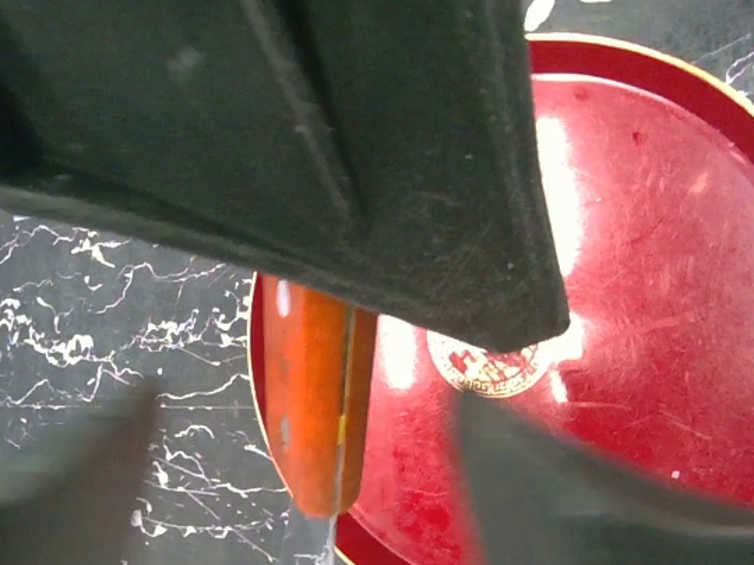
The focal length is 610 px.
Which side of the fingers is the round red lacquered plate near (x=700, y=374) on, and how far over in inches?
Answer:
Laterally, the round red lacquered plate lies away from the gripper tips by 7.0 inches right.
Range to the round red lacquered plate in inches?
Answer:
The distance from the camera to the round red lacquered plate is 10.7 inches.
